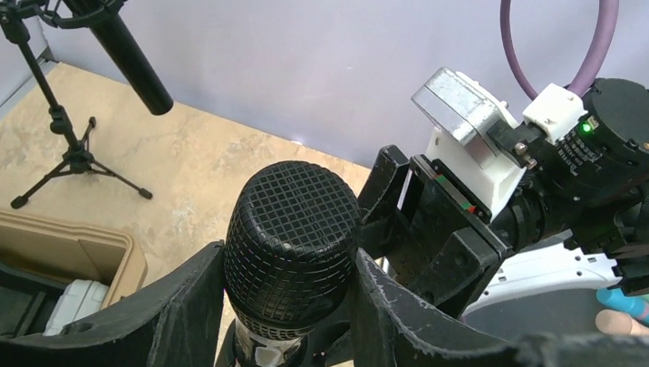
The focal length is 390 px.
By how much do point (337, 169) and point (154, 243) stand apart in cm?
35.4

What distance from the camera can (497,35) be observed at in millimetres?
566

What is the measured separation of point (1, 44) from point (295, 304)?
81.0cm

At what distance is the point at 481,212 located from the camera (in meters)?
0.216

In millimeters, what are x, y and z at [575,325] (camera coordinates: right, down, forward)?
(437, 249, 689)

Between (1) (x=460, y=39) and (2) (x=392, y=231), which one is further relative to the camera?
(1) (x=460, y=39)

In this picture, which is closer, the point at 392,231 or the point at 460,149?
the point at 460,149

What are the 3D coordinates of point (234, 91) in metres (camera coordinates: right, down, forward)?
(-0.174, -0.178, 0.745)

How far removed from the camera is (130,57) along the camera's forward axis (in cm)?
44.9

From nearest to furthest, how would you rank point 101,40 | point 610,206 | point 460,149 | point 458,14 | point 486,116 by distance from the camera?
point 486,116, point 460,149, point 610,206, point 101,40, point 458,14

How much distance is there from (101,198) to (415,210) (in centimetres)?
55.2

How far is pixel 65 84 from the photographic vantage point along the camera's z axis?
71.5 cm

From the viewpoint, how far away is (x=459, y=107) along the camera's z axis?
18.7 centimetres

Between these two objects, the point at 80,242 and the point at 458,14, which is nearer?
the point at 80,242

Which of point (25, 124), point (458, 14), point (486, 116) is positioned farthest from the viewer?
point (25, 124)

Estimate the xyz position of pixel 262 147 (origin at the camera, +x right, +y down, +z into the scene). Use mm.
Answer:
(-120, -69, 743)

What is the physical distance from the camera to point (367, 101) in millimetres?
700

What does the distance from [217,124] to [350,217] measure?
68.2 cm

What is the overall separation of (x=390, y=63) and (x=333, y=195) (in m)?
0.566

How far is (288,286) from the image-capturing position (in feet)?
0.336

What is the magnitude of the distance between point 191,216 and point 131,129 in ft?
0.696

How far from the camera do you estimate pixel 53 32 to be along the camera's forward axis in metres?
0.721

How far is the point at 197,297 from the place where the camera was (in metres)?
0.093
